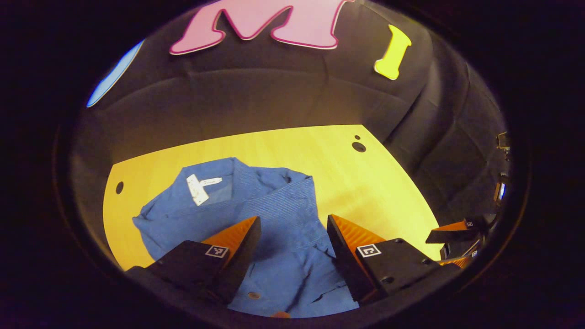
Input: The spot at (259, 68) and the spot at (188, 161): how much farther off is the second one?
(1) 116mm
(2) 192mm
Output: (1) 116mm
Input: Quick check: how far is the spot at (230, 262) from the spot at (285, 64)?
(1) 368mm
(2) 594mm
Output: (1) 368mm
Input: Tell me the distance from the viewpoint to the spot at (280, 96).
(1) 77mm
(2) 160mm
(3) 332mm
Output: (3) 332mm
Input: What's the range from the camera to the spot at (385, 249)?
(1) 184mm
(2) 91mm
(3) 64mm
(4) 129mm
Output: (3) 64mm
